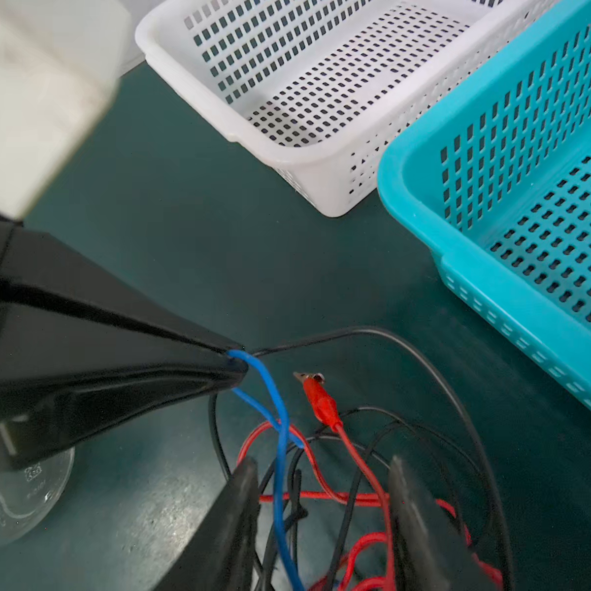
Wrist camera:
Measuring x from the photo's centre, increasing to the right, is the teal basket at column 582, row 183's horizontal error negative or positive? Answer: Positive
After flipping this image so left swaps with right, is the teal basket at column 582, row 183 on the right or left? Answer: Left
